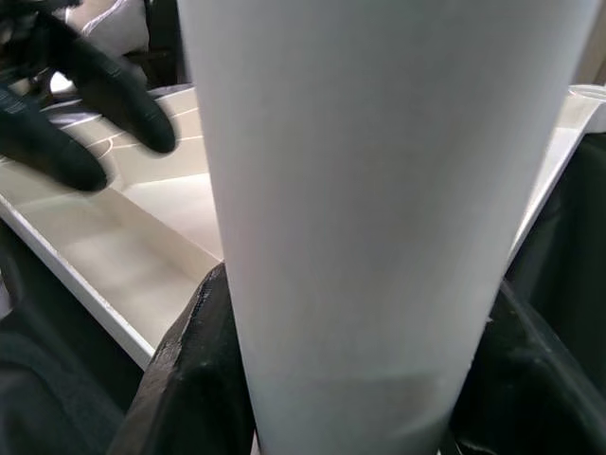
Question: the depth at the point at (x=371, y=321) in centimetres? A rough figure will do.
Answer: 5 centimeters

Question: Give me the range from the camera to the point at (x=168, y=351). Use centimetres. A rough figure will do.
Answer: 6 centimeters

Question: is the point at (x=455, y=338) more distant from the lens than the point at (x=83, y=39)
Yes or no?
Answer: No

Question: Tell me the distance between the point at (x=347, y=408) and the point at (x=83, y=39). Use centimetres. A rough figure will do.
Answer: 18 centimeters

Question: How much distance separates the camera from the point at (x=347, y=408) in centimetres? A rough figure will do.
Answer: 5 centimeters

Question: So how far away from us is the point at (x=39, y=141) in this picture in centimetres? A rough figure will do.
Answer: 12 centimeters

Question: What depth does the camera see the point at (x=477, y=70) at in centimetres? A rough figure will do.
Answer: 4 centimeters

